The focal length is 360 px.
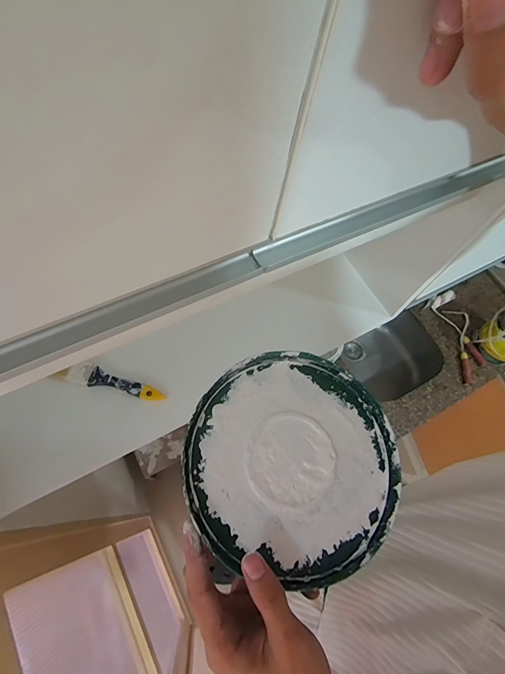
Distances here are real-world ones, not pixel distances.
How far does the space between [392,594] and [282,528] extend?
0.516 ft

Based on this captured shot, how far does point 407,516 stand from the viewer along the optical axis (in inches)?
15.50

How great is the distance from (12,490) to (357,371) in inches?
51.41

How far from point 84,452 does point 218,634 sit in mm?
344

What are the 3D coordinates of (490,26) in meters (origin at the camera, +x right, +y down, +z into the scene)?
(0.068, -0.088, 0.103)

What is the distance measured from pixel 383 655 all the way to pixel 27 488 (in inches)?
17.92

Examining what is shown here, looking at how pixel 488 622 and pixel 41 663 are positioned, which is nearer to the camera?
pixel 488 622

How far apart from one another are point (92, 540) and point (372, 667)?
70.6cm

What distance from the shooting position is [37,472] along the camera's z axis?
494 mm

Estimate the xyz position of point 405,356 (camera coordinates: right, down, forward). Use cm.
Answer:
(63.1, 8.0, 149.4)

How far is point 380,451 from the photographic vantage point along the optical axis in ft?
1.008

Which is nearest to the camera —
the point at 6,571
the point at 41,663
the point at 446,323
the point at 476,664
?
the point at 476,664

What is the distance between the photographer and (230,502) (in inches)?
10.76

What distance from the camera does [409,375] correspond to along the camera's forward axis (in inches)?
57.28

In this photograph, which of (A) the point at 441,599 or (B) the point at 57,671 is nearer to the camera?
(A) the point at 441,599

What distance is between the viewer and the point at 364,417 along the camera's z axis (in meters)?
0.318

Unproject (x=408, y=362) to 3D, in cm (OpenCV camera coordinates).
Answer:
(63.6, 10.3, 147.6)

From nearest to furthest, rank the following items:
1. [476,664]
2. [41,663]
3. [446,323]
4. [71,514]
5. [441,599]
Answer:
1. [476,664]
2. [441,599]
3. [71,514]
4. [41,663]
5. [446,323]

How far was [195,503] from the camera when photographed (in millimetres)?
265

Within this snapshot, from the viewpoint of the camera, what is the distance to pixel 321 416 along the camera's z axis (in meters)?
0.311

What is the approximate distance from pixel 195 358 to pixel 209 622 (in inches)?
14.74

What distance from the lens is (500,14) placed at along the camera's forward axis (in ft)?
0.329

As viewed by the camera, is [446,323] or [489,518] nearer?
[489,518]
